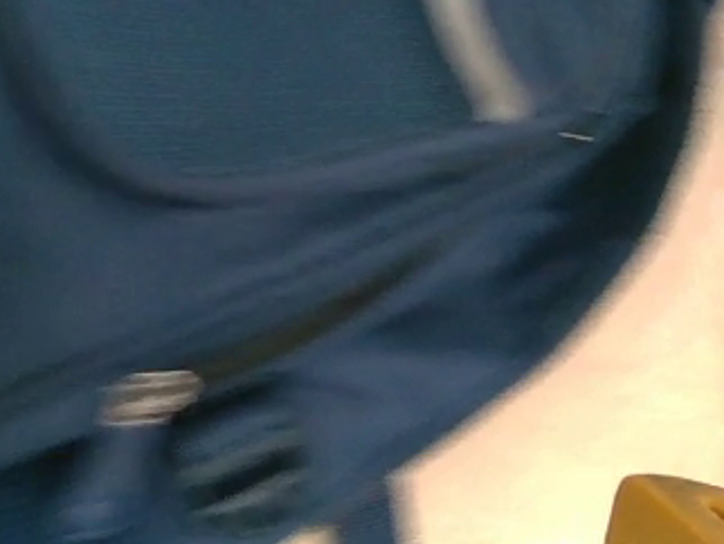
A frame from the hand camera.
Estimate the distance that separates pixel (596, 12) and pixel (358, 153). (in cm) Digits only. 8.0
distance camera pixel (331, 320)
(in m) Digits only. 0.214
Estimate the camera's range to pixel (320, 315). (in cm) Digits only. 21.0
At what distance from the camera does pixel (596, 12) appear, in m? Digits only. 0.229
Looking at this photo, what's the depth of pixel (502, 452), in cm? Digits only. 28.3
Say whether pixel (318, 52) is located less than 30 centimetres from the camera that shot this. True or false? True
